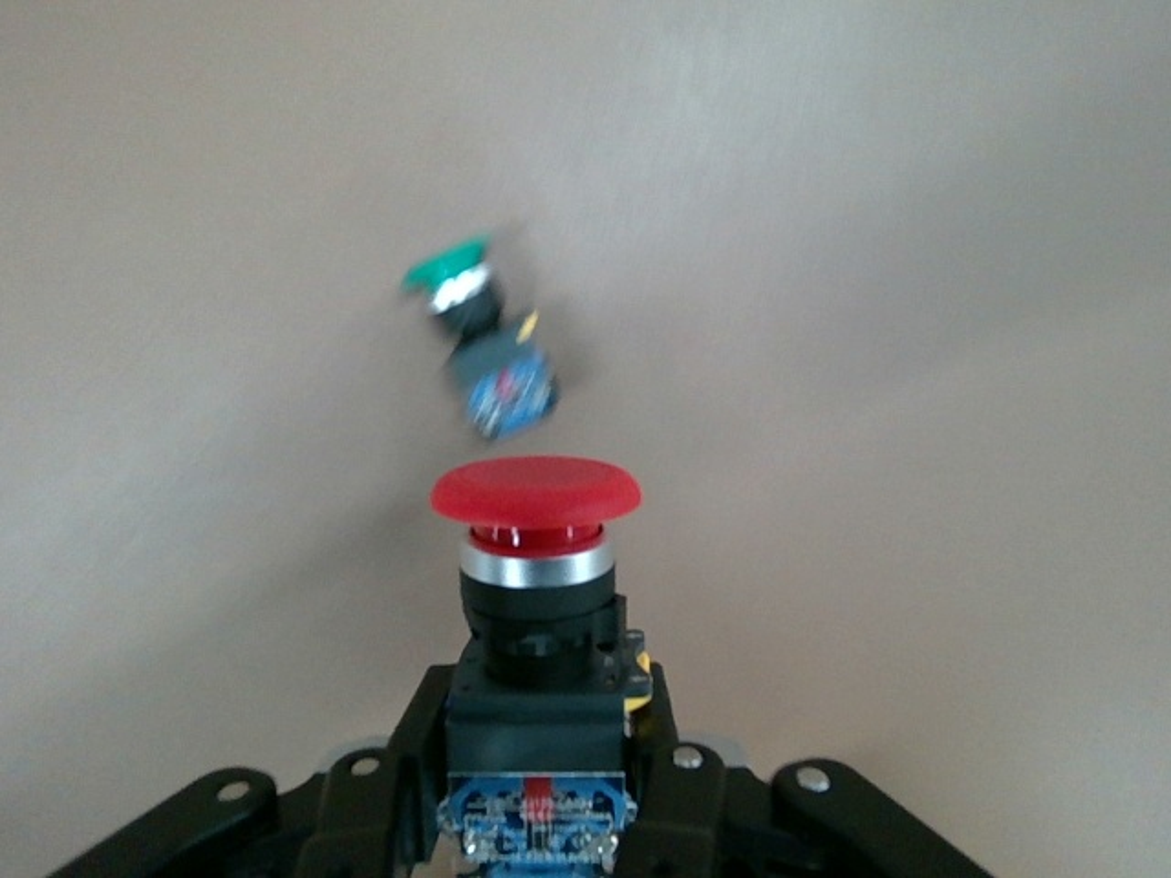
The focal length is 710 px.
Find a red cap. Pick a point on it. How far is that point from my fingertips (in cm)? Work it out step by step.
Where the fingertips would meet: at (543, 699), depth: about 16.4 cm
Red cap: at (531, 507), depth: about 13.2 cm
Forward = object depth - fingertip depth = 13.2 - 16.4 = -3.2 cm
Right of the fingertips: about 0.0 cm
Down from the fingertips: about -4.7 cm
Total distance = sqrt(forward^2 + right^2 + down^2) = sqrt((-3.2)^2 + 0.0^2 + (-4.7)^2) = 5.7 cm
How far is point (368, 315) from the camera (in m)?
0.313
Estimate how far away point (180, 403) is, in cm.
32.0
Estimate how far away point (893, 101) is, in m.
0.296
